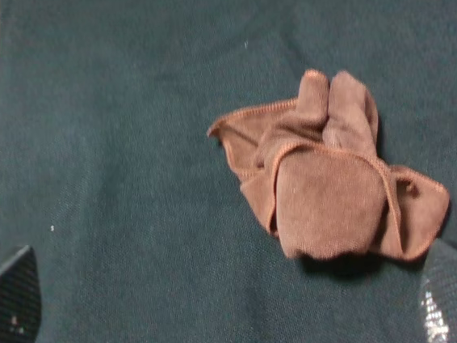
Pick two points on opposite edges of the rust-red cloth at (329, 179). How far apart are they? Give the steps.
Actual size ≈ 10.2 cm
Opposite edges: (266, 230), (376, 143)
Apparent size = √((376 - 266)² + (230 - 143)²) = 140 px
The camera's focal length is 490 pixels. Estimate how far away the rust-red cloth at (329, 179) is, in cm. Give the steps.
Distance from the camera = focal length × actual size / apparent size = 490 × 10.2 / 140 = 35.7 cm
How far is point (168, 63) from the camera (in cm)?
48.1
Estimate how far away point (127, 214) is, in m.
0.403
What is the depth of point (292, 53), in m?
0.460
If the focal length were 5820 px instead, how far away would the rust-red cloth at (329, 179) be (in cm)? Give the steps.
Distance from the camera = focal length × actual size / apparent size = 5820 × 10.2 / 140 = 424.0 cm
